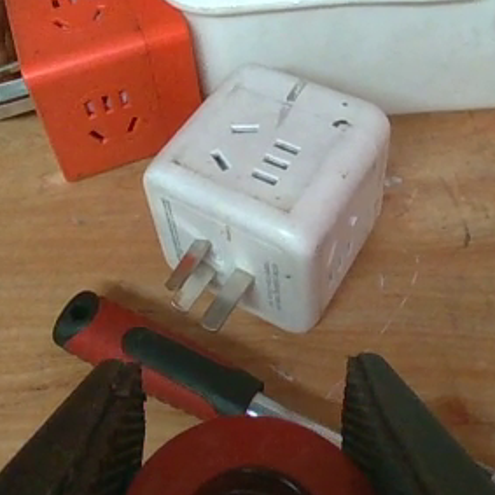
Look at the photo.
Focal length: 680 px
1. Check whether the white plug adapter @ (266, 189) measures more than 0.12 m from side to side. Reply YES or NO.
NO
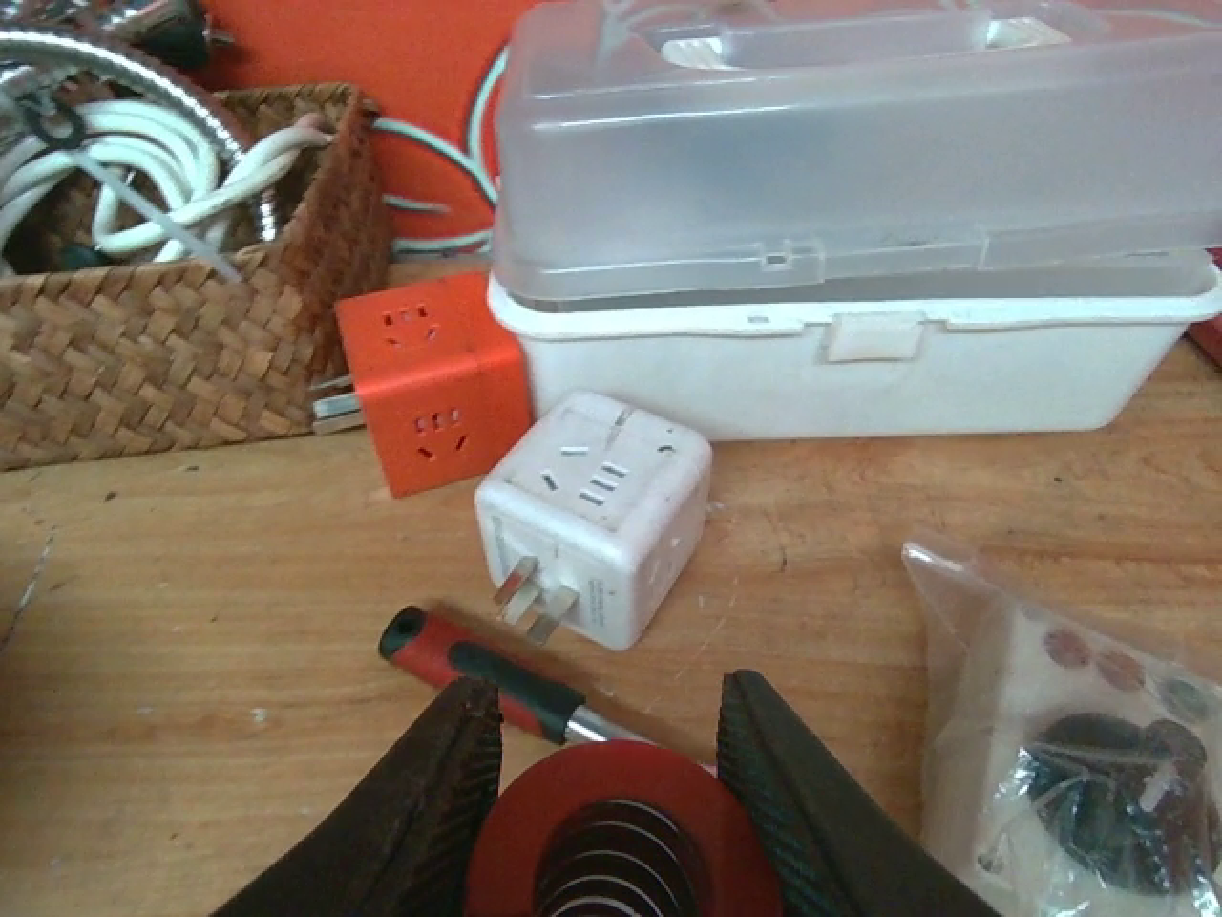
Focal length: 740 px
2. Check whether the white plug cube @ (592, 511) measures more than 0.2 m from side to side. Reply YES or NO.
NO
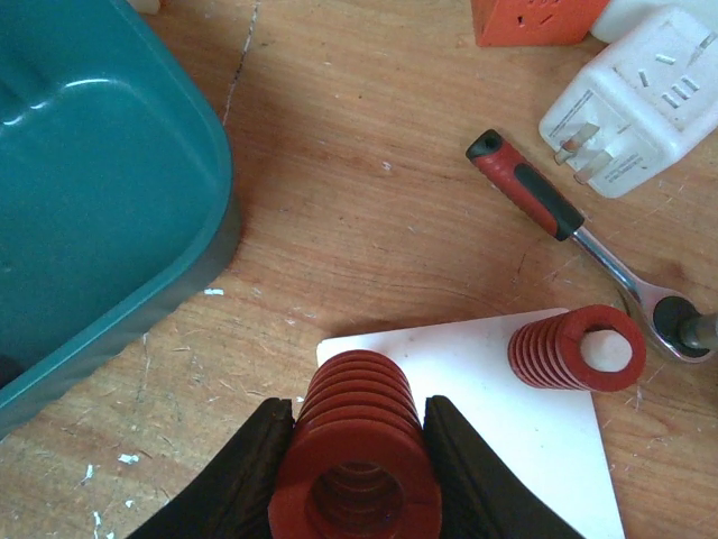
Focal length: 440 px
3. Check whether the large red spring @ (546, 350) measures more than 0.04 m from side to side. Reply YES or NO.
NO
